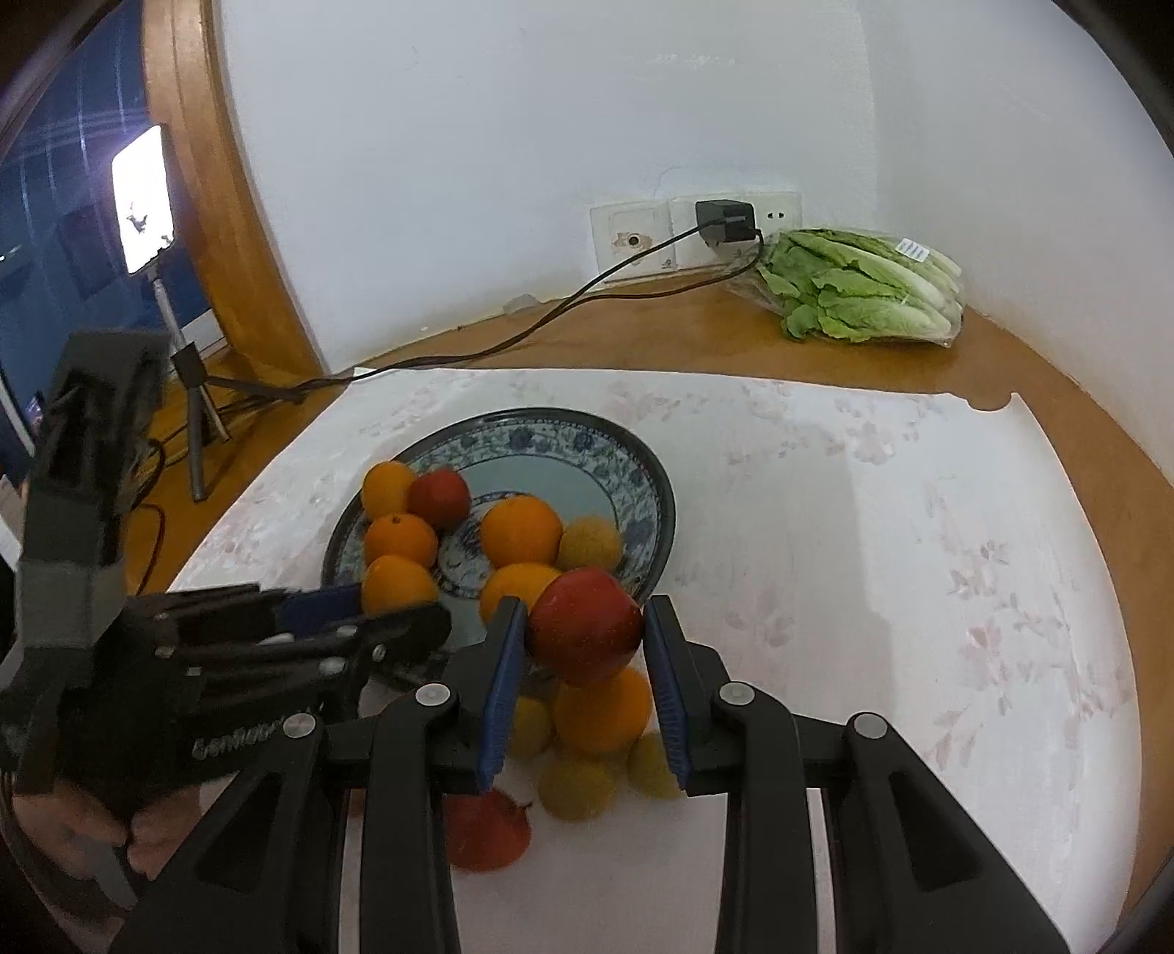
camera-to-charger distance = 36.8 cm.
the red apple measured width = 3.0 cm.
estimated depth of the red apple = 11.1 cm.
